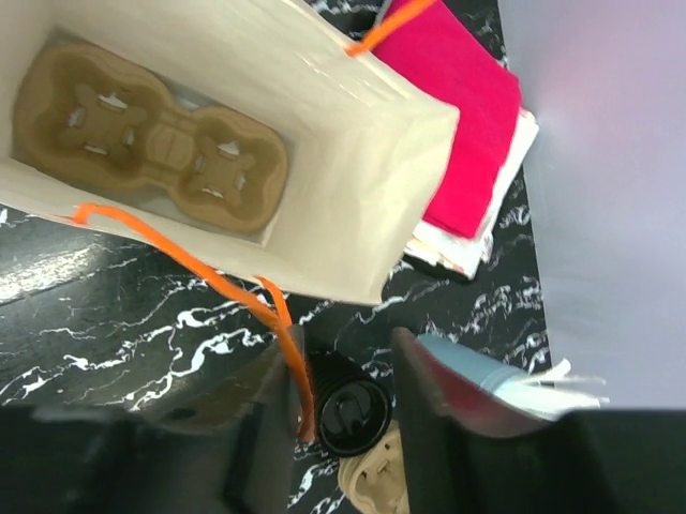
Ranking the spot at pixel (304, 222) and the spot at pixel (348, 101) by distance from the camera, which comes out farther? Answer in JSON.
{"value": "spot at pixel (304, 222)"}
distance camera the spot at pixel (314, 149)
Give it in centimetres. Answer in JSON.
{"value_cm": 37.3}
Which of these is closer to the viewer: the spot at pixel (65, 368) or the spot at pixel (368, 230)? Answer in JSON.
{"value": "spot at pixel (368, 230)"}
